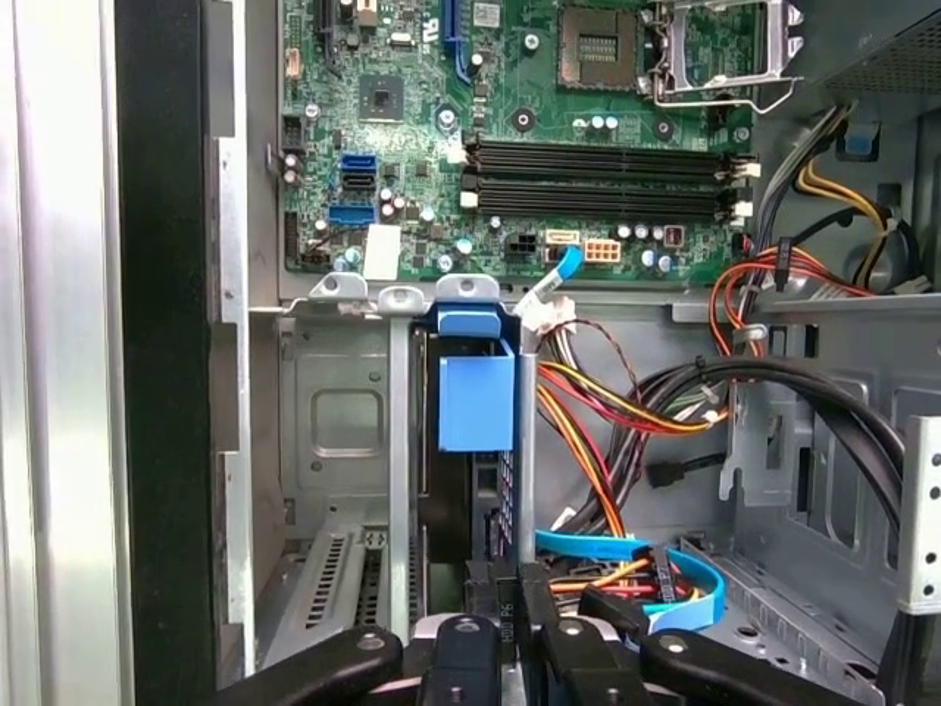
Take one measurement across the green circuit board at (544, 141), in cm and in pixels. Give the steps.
True span ~ 24.0 cm
Edge pixels: (281, 139), (749, 143)
Apparent span = sqrt((749 - 281)**2 + (143 - 139)**2) = 468 px
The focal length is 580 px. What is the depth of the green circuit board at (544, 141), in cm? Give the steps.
Distance from the camera = focal length * true span / apparent span = 580 * 24.0 / 468 = 29.7 cm
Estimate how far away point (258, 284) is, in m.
0.24
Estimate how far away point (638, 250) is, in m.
0.30
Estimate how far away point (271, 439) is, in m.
0.28
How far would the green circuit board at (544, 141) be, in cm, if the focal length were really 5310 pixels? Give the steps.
Distance from the camera = focal length * true span / apparent span = 5310 * 24.0 / 468 = 272.3 cm
